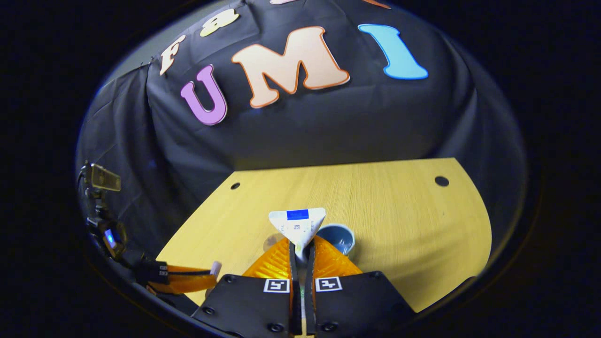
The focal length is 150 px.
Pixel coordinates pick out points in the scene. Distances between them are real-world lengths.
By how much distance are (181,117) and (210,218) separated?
65.0 cm

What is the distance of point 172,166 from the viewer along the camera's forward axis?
2.385ft

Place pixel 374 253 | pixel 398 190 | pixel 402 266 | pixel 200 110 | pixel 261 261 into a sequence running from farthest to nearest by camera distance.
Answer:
pixel 200 110
pixel 398 190
pixel 374 253
pixel 402 266
pixel 261 261

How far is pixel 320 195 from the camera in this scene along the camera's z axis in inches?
19.22

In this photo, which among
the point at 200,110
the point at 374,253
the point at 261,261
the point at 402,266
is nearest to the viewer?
the point at 261,261

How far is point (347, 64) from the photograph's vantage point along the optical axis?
1.157 ft

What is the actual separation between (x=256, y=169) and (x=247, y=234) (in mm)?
431

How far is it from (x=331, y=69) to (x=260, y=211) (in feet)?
1.915

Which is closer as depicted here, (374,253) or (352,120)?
(374,253)

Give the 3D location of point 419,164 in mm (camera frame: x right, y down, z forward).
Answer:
(455, -39, 452)

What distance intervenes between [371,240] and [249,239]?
0.317m

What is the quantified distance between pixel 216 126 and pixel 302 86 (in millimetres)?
462

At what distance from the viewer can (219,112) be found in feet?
1.822

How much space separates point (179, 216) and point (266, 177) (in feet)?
2.232

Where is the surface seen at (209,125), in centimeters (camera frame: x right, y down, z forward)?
(-45.7, -26.9, 61.2)

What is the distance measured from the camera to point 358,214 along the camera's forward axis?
0.374m

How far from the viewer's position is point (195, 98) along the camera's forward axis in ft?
1.684

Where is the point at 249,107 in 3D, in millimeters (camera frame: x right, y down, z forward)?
(-211, -299, 531)

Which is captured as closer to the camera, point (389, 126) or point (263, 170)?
point (389, 126)

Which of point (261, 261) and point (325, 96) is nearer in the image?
point (261, 261)

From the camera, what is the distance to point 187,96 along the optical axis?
502 millimetres

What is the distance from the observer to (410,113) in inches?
15.06

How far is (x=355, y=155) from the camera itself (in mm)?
558
